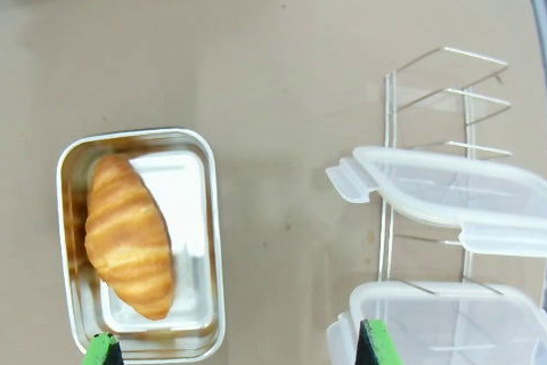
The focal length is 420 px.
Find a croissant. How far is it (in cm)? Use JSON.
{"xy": [127, 235], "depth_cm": 32.3}
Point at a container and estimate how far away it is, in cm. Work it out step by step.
Position in the image: (172, 159)
Edge pixels: (62, 252), (219, 242)
Apparent size = √((219 − 62)² + (252 − 242)²) = 157 px
True size ≈ 13.2 cm
Depth = focal length × true size ÷ apparent size = 420 × 13.2 ÷ 157 = 35.3 cm
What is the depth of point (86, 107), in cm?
35.8
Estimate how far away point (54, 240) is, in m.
0.371
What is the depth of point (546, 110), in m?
0.354
